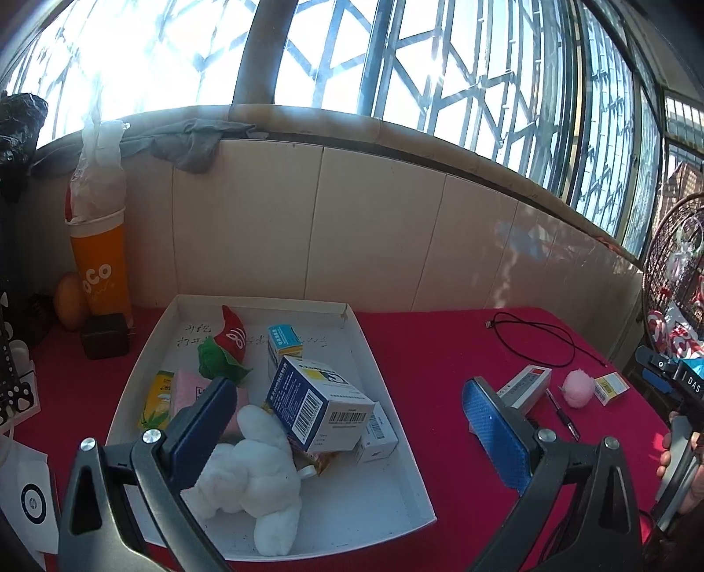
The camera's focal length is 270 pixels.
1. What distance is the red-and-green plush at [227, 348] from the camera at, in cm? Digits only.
25.5
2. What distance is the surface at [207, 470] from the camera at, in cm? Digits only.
13.2
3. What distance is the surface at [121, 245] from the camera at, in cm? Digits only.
24.6
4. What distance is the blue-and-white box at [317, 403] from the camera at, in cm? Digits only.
18.7
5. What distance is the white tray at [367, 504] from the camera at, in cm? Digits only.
18.2
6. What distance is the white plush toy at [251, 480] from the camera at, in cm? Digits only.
14.6
